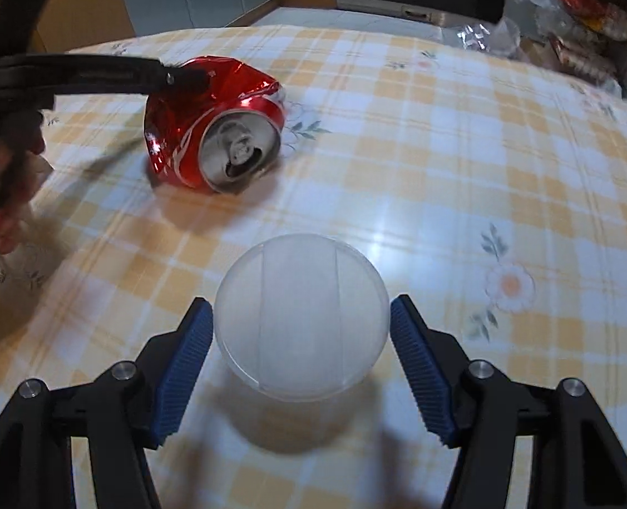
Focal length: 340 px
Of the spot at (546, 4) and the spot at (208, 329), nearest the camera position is the spot at (208, 329).
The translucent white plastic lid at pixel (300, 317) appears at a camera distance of 0.119 m.
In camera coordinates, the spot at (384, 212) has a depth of 0.191 m.
